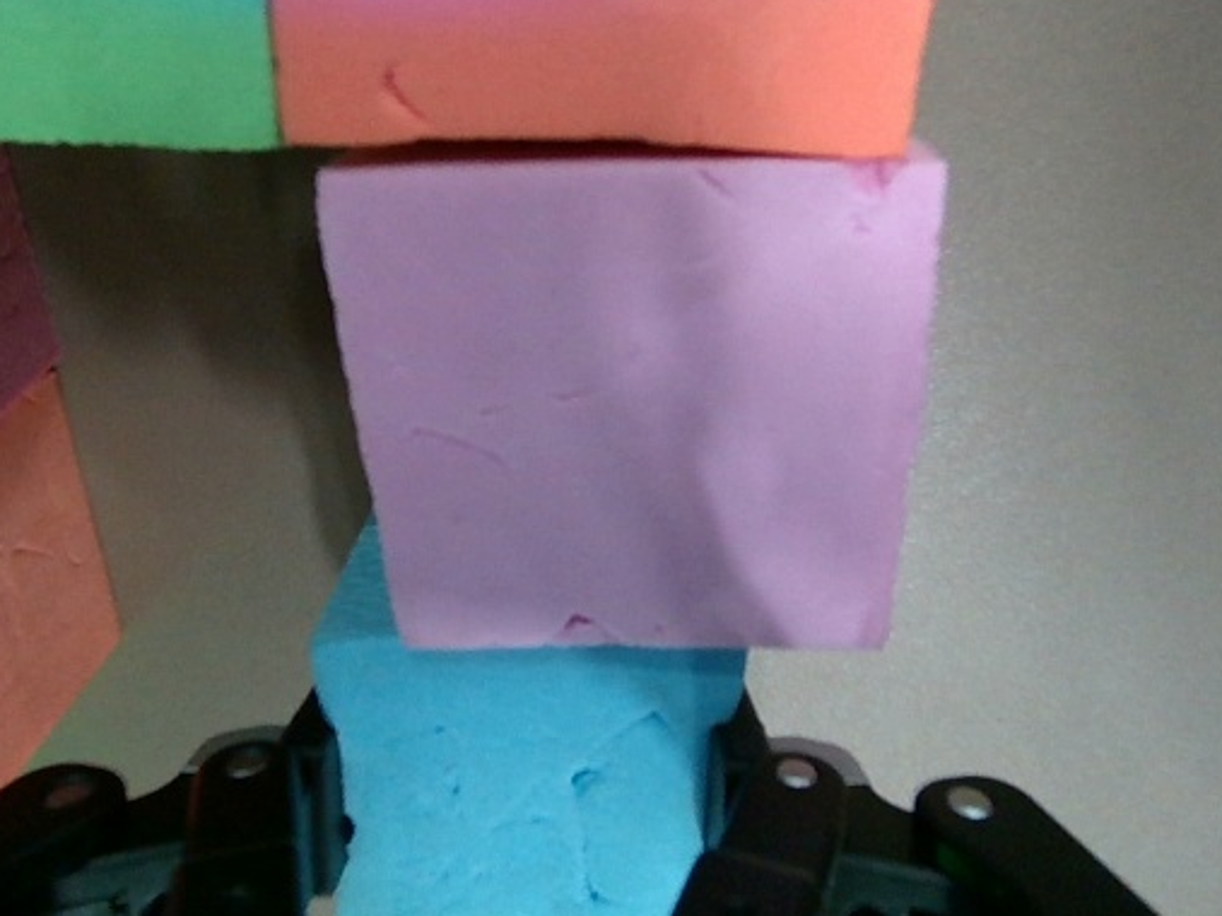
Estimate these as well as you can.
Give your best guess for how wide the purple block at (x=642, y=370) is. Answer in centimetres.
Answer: Roughly 5.4 centimetres
